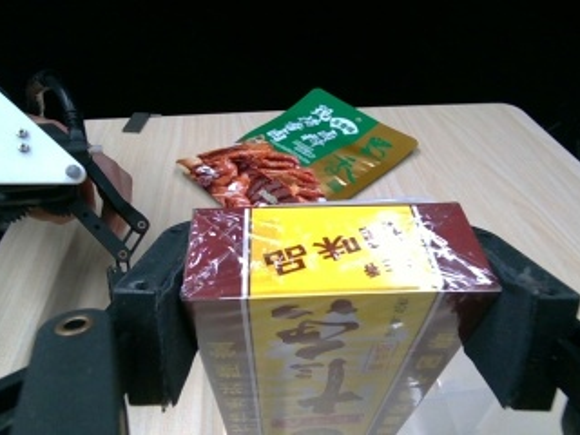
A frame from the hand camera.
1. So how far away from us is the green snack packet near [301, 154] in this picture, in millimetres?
The green snack packet near [301, 154] sits about 426 millimetres away.
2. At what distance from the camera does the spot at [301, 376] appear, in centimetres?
It's about 9.2 centimetres away.
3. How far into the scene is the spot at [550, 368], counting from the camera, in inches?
Depth: 2.7 inches.
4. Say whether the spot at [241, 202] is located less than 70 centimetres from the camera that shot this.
Yes.
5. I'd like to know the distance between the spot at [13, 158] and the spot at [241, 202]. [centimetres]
About 21.3 centimetres apart.
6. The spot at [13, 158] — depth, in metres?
The depth is 0.178 metres.
